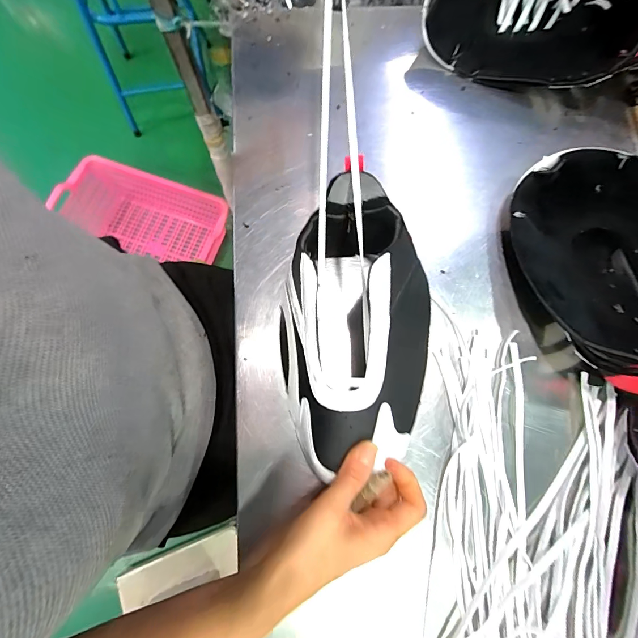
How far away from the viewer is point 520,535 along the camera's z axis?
0.988ft

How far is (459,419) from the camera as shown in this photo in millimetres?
319

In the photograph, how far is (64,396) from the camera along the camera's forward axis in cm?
17.1

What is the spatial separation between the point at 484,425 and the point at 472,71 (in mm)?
425

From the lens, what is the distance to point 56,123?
51.72 inches

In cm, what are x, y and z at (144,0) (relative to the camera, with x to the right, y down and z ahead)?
(-53.9, -98.4, 104.0)

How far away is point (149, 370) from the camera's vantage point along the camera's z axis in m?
0.276

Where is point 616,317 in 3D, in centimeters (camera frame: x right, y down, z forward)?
(30.4, -0.1, 34.4)

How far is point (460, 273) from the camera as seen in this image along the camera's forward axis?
36.3 centimetres

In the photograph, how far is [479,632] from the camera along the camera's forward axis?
28.2 cm

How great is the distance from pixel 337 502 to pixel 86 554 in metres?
0.146

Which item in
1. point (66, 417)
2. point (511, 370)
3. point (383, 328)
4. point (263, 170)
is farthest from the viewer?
point (263, 170)

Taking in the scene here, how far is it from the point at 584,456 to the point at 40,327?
0.438m

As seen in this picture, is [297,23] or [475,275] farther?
[297,23]

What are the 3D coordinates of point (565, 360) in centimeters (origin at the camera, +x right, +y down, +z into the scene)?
(26.3, 4.4, 35.9)

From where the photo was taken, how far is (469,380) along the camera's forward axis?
1.085ft

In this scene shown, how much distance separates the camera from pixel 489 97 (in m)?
0.421

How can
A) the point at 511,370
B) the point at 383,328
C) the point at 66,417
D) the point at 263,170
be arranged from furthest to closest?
the point at 263,170 → the point at 511,370 → the point at 383,328 → the point at 66,417

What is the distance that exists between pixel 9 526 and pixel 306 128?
1.381ft

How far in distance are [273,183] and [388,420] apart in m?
0.283

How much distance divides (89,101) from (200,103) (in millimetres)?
979

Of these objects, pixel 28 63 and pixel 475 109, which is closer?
pixel 475 109

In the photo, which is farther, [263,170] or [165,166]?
[165,166]
